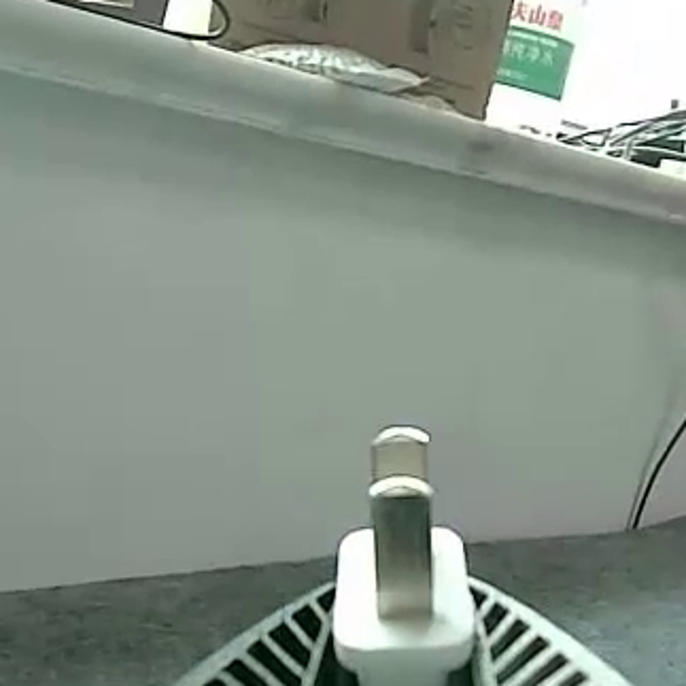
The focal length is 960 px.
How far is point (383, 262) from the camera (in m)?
0.546
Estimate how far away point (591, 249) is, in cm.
64.4
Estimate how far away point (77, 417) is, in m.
0.467
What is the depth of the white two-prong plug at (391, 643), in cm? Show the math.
True size: about 1.6 cm
Edge pixels: (336, 643), (472, 643)
Size in pixels = 472 - 336 = 136 px
Depth = focal length * true size / size in pixels = 960 * 1.6 / 136 = 11.3 cm
